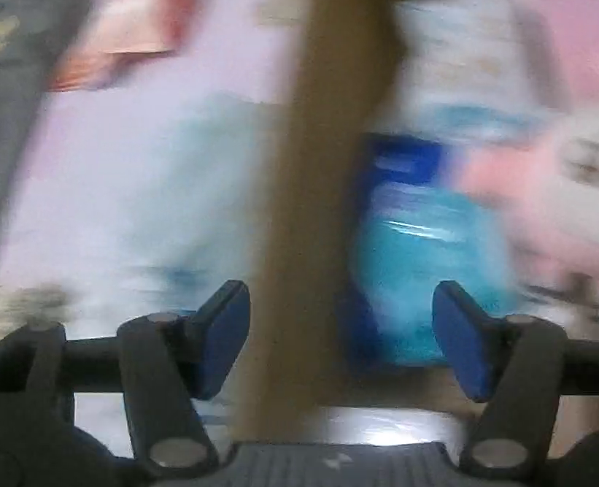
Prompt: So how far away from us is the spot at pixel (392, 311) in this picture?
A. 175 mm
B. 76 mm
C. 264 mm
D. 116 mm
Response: C.

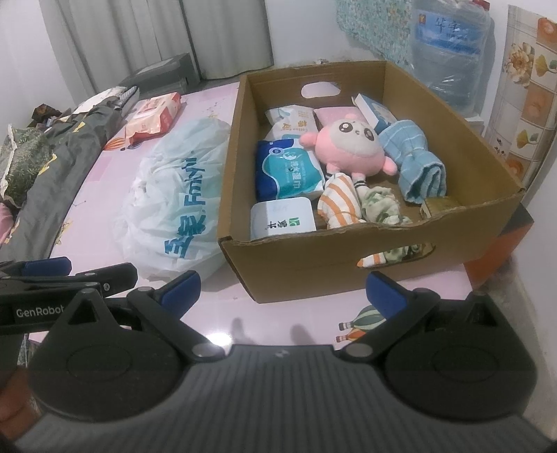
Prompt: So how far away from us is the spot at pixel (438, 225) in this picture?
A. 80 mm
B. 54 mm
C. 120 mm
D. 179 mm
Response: D.

